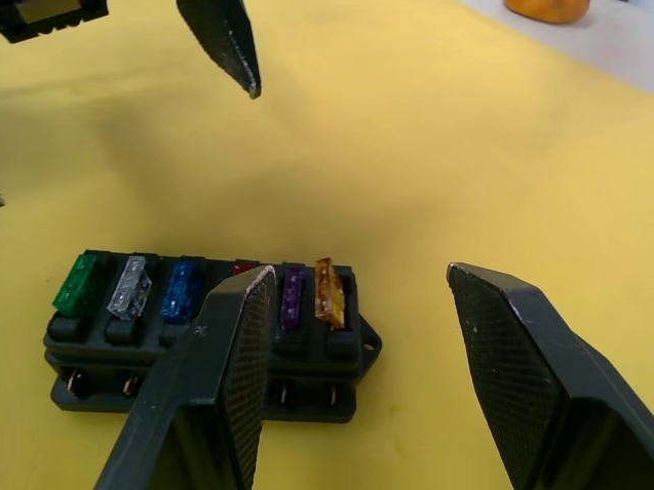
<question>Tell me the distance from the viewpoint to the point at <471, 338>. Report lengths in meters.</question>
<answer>0.09 m</answer>
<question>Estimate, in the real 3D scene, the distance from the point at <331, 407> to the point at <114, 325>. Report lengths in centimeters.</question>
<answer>7 cm</answer>
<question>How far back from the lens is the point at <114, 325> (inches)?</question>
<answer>4 in</answer>
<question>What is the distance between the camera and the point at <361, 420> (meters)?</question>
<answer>0.13 m</answer>
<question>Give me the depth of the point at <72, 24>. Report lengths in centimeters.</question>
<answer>15 cm</answer>
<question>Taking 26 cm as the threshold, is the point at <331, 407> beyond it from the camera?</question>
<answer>no</answer>
